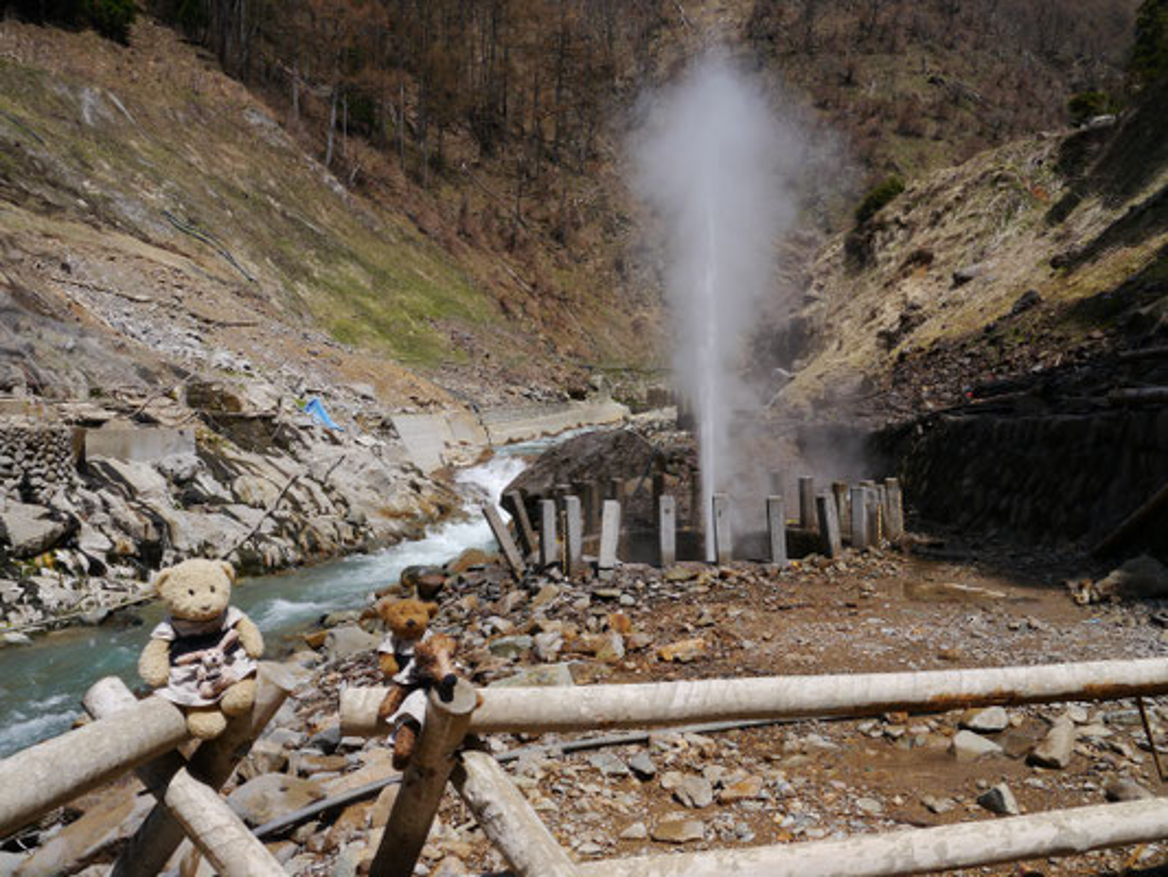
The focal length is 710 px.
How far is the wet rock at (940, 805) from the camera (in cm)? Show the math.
Edges: (921, 802), (955, 806)
True span ≈ 17.4 cm
Apparent span = sqrt((955 - 921)^2 + (806 - 802)^2) = 34 px
Depth = focal length * true span / apparent span = 710 * 17.4 / 34 = 363.4 cm
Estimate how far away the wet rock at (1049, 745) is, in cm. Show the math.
Edges: (1069, 716), (1032, 765)
True span ≈ 33.7 cm
Apparent span = sqrt((1069 - 1032)^2 + (765 - 716)^2) = 61 px
Depth = focal length * true span / apparent span = 710 * 33.7 / 61 = 392.2 cm
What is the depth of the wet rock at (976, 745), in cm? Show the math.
Edges: (950, 748), (1002, 748)
True span ≈ 30.5 cm
Apparent span = 1002 - 950 = 52 px
Depth = focal length * true span / apparent span = 710 * 30.5 / 52 = 416.4 cm
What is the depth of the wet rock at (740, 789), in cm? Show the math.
Edges: (718, 793), (762, 786)
True span ≈ 24.7 cm
Apparent span = sqrt((762 - 718)^2 + (793 - 786)^2) = 45 px
Depth = focal length * true span / apparent span = 710 * 24.7 / 45 = 389.7 cm
